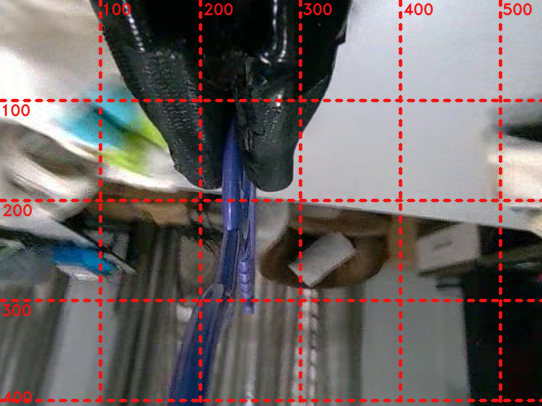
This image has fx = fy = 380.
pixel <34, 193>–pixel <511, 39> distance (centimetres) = 47
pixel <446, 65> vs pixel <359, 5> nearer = pixel <359, 5>
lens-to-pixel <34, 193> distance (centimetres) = 38
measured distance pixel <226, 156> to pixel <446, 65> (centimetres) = 37
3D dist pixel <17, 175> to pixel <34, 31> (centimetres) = 18
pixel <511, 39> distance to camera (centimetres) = 34
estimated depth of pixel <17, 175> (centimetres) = 36
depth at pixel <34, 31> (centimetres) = 23
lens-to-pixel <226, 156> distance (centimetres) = 8
